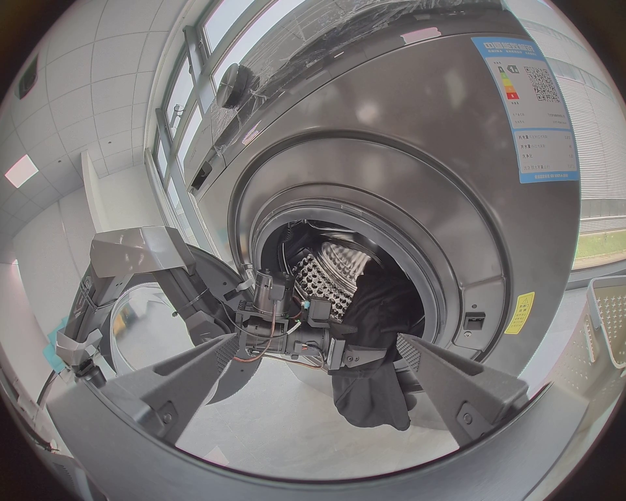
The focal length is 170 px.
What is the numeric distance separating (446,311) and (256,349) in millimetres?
238

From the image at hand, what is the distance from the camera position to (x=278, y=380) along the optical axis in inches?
23.21

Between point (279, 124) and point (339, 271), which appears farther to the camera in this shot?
point (339, 271)

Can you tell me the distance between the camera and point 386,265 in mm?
469

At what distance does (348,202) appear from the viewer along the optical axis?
160mm

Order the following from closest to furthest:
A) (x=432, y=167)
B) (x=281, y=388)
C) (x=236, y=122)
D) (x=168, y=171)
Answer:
(x=432, y=167) → (x=236, y=122) → (x=281, y=388) → (x=168, y=171)

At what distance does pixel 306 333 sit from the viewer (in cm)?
21.7

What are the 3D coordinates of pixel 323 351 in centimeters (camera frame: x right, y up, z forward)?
(1.4, -14.2, 21.5)

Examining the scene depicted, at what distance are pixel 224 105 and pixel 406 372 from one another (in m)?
0.47

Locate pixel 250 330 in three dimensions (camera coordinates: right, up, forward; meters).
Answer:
(-0.083, -0.106, 0.202)

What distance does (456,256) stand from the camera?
12.0 centimetres

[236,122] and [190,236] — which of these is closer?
[236,122]

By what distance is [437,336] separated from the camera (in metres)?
0.16

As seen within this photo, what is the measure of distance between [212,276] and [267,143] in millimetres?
268

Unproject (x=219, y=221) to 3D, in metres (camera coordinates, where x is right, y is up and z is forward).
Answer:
(-0.192, 0.059, 0.316)

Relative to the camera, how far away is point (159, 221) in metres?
2.60

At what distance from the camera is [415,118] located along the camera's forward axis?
0.291ft

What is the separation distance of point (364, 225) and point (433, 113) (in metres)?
0.11

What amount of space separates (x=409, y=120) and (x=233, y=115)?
19.5 centimetres

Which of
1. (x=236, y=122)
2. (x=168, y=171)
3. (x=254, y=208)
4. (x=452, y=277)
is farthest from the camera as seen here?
(x=168, y=171)

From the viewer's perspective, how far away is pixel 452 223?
0.11 metres

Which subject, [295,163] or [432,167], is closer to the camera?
[432,167]

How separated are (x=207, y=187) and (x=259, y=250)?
0.17 m
